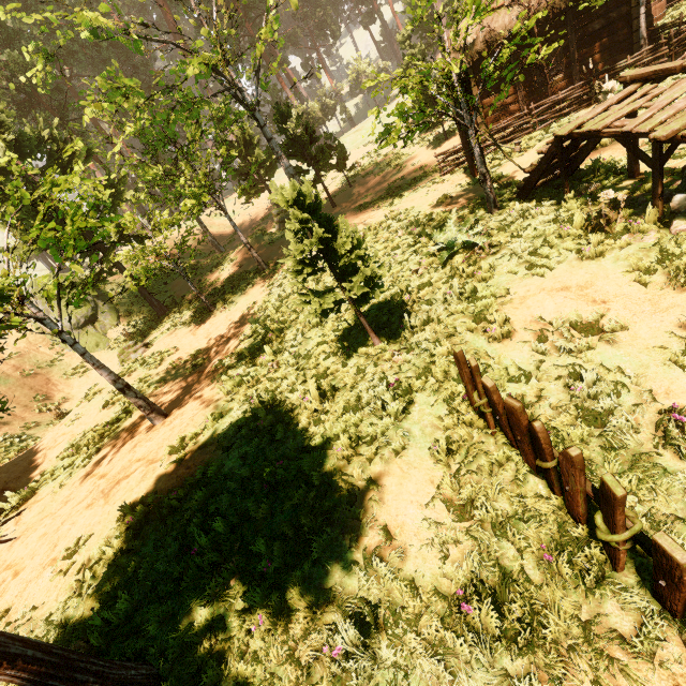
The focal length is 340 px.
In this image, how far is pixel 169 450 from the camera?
7094 millimetres

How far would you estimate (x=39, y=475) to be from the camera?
10.5 m

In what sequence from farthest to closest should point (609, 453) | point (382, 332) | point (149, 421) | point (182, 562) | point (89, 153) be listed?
point (89, 153) > point (149, 421) > point (382, 332) > point (182, 562) > point (609, 453)

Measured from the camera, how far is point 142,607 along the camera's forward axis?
14.7ft

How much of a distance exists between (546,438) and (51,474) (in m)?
13.0

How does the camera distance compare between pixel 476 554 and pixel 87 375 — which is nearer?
pixel 476 554

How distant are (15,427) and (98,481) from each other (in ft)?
34.8

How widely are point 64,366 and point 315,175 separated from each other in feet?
58.4

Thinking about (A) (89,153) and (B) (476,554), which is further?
(A) (89,153)

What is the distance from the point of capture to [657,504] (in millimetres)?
3428

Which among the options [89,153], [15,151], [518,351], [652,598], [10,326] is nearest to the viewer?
[652,598]

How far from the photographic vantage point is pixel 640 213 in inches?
238

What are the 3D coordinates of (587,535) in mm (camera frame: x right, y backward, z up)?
(2467, -3455, -1938)

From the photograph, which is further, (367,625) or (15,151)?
(15,151)

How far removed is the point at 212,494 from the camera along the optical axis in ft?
18.0

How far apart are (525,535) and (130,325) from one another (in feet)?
79.0

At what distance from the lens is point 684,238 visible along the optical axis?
5.26 metres

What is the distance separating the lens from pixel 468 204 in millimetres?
10945

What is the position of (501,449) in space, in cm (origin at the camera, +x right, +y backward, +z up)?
(202, -438, -136)

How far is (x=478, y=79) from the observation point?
15.4 meters

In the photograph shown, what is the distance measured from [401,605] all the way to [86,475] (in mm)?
9218

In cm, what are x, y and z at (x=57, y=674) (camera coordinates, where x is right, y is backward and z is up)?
(-250, -300, -291)

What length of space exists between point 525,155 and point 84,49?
48.0 m
